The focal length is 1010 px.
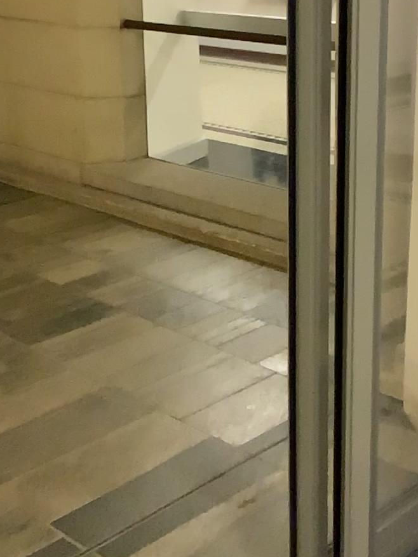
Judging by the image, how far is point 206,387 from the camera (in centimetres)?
344

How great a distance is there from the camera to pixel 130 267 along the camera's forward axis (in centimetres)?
451

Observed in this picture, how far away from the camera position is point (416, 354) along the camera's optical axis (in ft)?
6.73

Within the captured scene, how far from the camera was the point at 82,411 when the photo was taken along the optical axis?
330 cm

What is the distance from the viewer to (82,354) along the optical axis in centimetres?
371

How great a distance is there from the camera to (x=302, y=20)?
6.08 feet

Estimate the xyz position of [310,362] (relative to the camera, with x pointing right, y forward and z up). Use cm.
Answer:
(21, 206, -17)

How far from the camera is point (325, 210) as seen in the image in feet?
6.42

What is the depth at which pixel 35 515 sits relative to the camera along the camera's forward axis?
277 cm

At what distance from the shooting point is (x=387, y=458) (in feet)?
7.06
